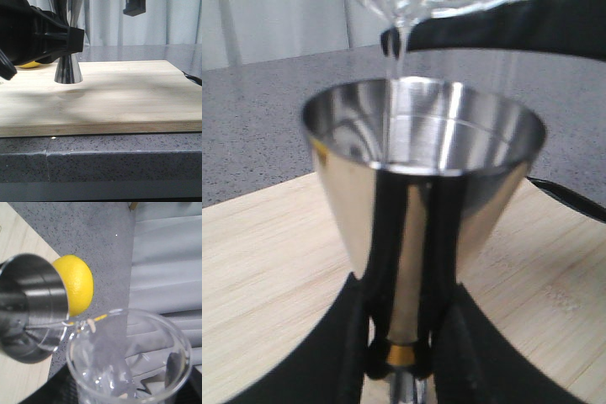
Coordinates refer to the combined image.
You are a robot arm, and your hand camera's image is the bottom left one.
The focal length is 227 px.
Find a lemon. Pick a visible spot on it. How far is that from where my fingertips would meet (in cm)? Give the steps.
Where the fingertips would meet: pixel (130, 370), depth ≈ 11.7 cm
Lemon: pixel (76, 285), depth ≈ 28.3 cm
Ahead = object depth − fingertip depth = 28.3 − 11.7 = 16.6 cm
Right of the fingertips ≈ -6.5 cm
Down from the fingertips ≈ -6.0 cm
Straight-line distance = √(ahead² + right² + down²) = √(16.6² + (-6.5)² + (-6.0)²) = 18.8 cm
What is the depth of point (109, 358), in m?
0.114
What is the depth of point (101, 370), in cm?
11.4
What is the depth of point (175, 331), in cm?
10.3
